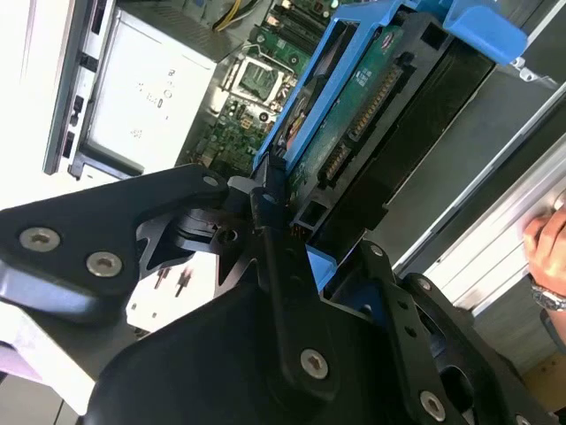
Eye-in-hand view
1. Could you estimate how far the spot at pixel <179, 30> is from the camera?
29.2 cm
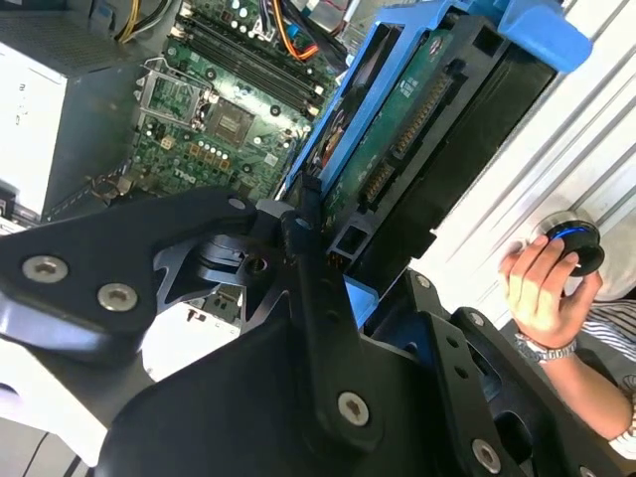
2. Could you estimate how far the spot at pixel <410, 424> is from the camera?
7.6 cm
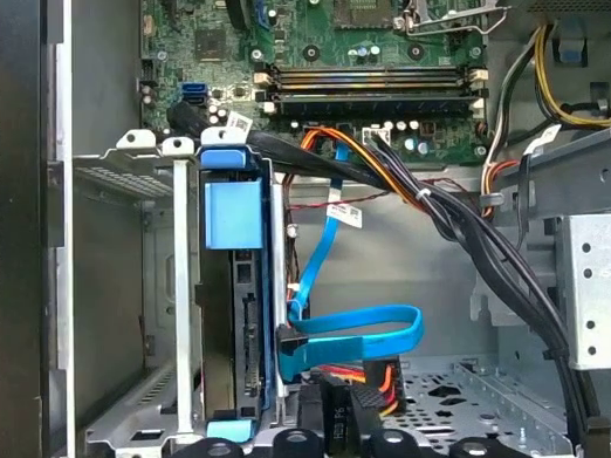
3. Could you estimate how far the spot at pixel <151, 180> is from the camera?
25.3 cm
